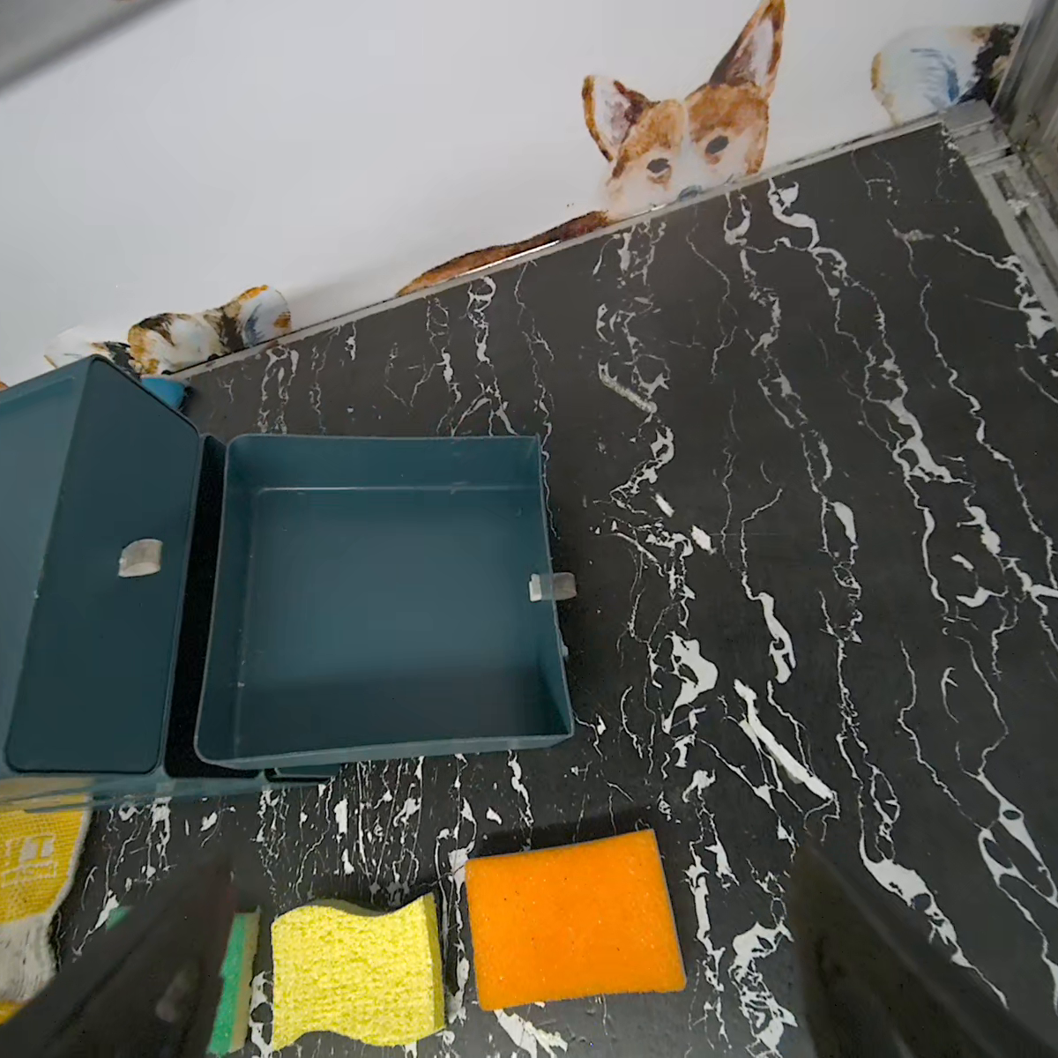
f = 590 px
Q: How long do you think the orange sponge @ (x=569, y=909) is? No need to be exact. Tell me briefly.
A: It's 0.11 m long.
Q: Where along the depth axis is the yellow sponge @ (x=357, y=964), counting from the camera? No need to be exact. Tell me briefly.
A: That's 0.36 m.
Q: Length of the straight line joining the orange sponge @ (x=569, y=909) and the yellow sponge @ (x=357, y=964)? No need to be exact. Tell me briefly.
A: It's about 0.13 m.
